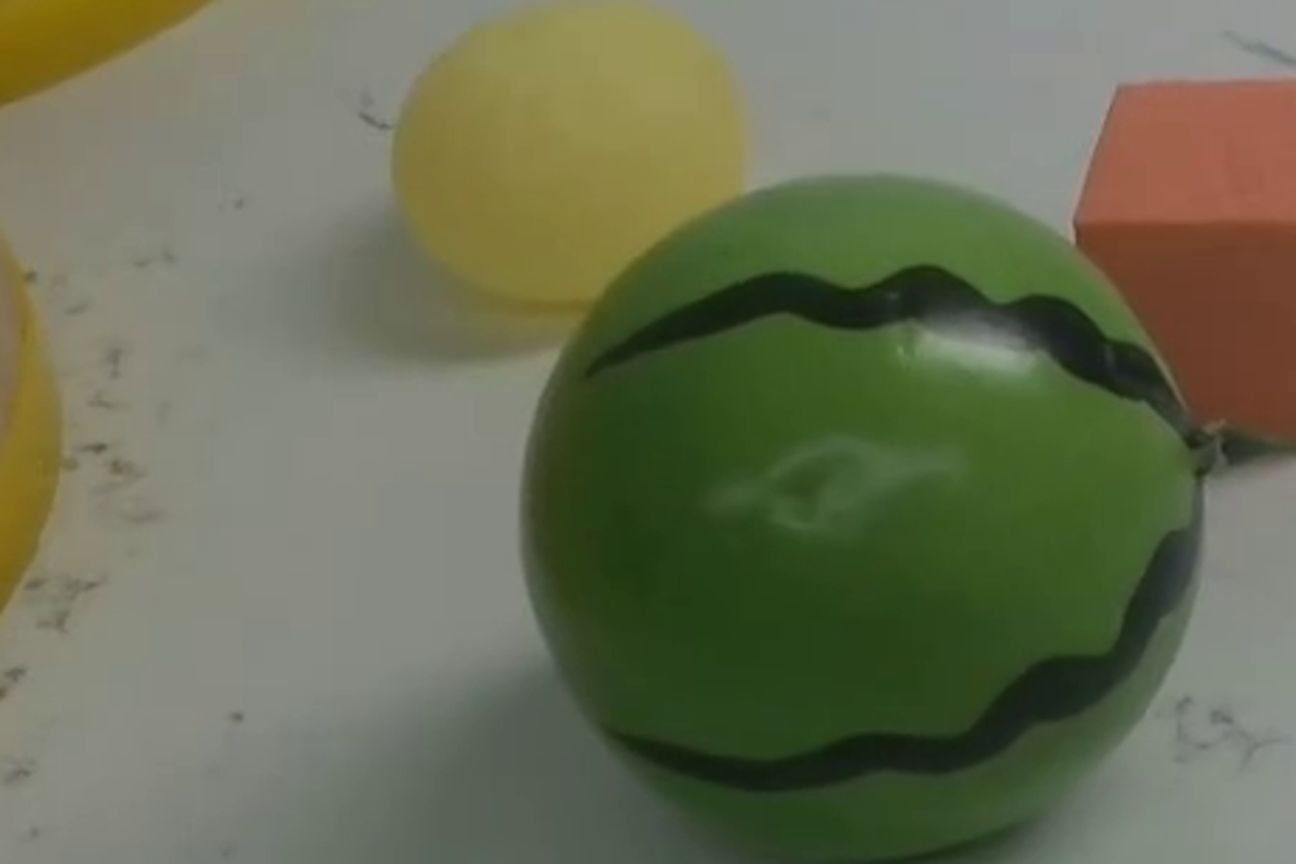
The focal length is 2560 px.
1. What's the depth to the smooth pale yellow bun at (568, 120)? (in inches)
15.0 in
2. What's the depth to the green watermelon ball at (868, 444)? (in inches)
10.1 in
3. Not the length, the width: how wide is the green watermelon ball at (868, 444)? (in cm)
7.3 cm
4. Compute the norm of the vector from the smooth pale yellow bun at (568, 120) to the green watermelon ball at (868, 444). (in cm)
14.5 cm
